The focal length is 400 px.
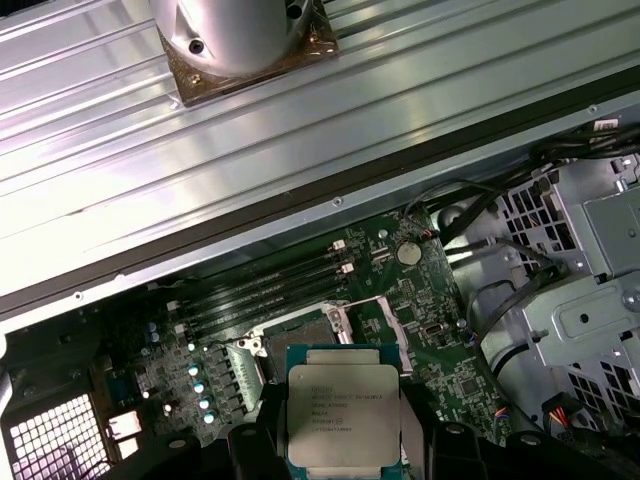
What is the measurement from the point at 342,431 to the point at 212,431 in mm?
227

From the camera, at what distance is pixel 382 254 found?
34.2 cm

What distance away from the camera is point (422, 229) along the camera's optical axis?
1.120 ft

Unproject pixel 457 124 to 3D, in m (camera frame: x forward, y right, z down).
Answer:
(0.361, 0.126, -0.111)

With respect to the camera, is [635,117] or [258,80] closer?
[635,117]

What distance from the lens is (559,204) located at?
266 millimetres

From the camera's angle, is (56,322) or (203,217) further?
(203,217)

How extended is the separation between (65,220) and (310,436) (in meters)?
0.341

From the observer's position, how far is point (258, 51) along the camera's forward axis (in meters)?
0.345

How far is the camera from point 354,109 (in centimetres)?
37.2

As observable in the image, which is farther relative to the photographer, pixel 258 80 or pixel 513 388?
pixel 258 80

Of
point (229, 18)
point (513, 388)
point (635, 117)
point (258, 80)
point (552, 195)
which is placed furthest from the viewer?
point (258, 80)

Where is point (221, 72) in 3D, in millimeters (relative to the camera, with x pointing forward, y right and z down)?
(364, -91, -160)

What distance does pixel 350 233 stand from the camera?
34.4 cm

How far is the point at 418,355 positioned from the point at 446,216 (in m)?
0.126

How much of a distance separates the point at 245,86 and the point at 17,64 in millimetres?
226

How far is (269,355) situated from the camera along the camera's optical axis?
1.096 feet

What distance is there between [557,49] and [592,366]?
28.5 cm

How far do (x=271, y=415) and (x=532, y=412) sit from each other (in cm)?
30.7

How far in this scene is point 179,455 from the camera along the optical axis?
0.092 meters

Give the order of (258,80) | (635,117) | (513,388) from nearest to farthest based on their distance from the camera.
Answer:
(635,117), (513,388), (258,80)

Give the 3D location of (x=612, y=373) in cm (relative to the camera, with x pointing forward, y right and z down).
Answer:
(27.4, 20.5, 9.0)

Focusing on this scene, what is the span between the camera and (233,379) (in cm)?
33.5
